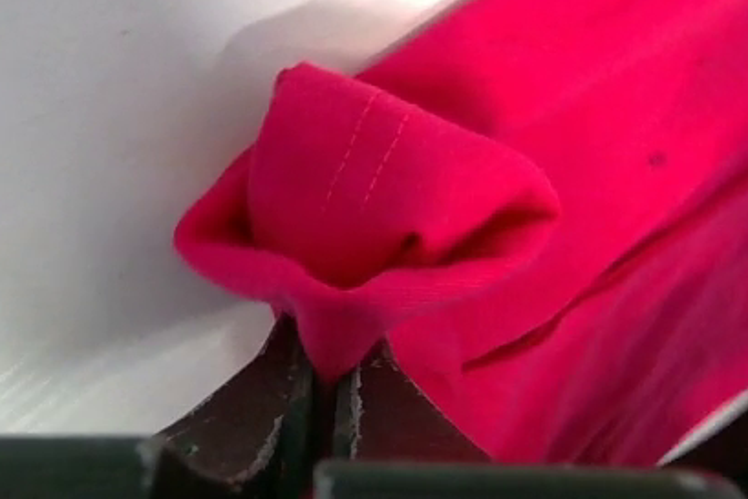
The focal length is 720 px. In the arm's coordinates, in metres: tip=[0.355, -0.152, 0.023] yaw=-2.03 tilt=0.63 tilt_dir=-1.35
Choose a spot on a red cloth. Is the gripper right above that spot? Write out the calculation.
Red cloth: pixel (597, 196)
Where the gripper would land: (318, 293)
Offset right in the picture ≈ 0.077 m
Offset up in the picture ≈ 0.008 m
Picture right, in the arm's axes = (cos(yaw), sin(yaw)) = (cos(-2.03), sin(-2.03)) = (-0.443, -0.896)
Picture up, in the arm's axes = (-sin(yaw), cos(yaw)) = (0.896, -0.443)
Move = offset right × picture right + offset up × picture up = 0.077 × (-0.443, -0.896) + 0.008 × (0.896, -0.443) = (-0.027, -0.073) m
Target = tip + move = (0.355, -0.152) + (-0.027, -0.073) = (0.328, -0.225) m
Length of the move = √((-0.027)² + (-0.073)²) = 0.078 m
Lined up (within 0.02 m)? 0.078 ≥ 0.02, so no
